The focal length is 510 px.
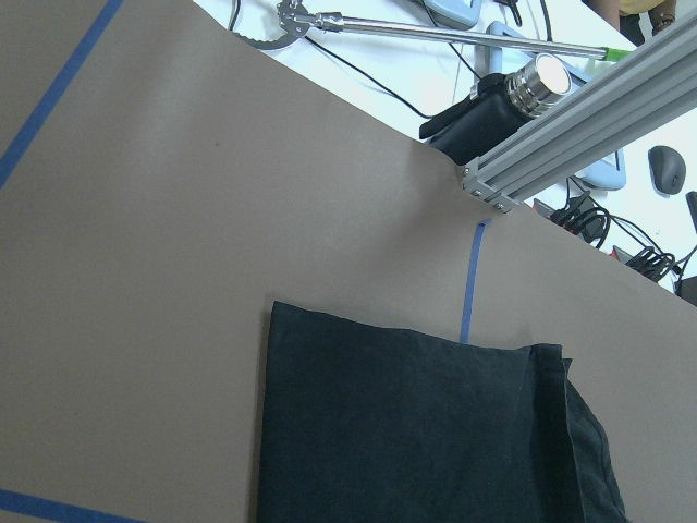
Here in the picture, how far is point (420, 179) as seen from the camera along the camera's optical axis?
52.7 cm

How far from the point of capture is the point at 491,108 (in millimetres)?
514

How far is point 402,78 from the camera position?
720mm

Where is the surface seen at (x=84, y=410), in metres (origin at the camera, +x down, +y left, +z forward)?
(0.093, 0.168, 0.321)

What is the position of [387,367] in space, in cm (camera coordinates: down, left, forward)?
(8.7, -3.2, 42.8)

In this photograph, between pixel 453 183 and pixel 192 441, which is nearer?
pixel 192 441

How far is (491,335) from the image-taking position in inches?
20.10

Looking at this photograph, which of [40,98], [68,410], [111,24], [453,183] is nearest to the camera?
[68,410]

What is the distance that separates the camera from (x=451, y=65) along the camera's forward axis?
2.563ft

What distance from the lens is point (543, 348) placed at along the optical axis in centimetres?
52.2

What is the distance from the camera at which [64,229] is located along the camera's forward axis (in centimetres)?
34.9

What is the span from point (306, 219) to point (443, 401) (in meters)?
0.202

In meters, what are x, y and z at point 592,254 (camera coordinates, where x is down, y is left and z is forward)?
(-0.013, -0.304, 0.631)

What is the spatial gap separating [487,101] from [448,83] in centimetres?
27.3

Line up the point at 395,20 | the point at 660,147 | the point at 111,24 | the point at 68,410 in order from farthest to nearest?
the point at 660,147
the point at 395,20
the point at 111,24
the point at 68,410

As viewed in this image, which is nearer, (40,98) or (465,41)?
(40,98)

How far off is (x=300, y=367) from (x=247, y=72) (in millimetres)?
270

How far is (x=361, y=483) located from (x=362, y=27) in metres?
0.562

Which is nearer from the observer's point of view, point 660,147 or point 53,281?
point 53,281

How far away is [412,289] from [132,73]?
0.303 metres

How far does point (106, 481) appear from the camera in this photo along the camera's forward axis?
1.035 ft

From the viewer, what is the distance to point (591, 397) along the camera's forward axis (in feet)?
1.812

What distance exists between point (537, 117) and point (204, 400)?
40.7cm
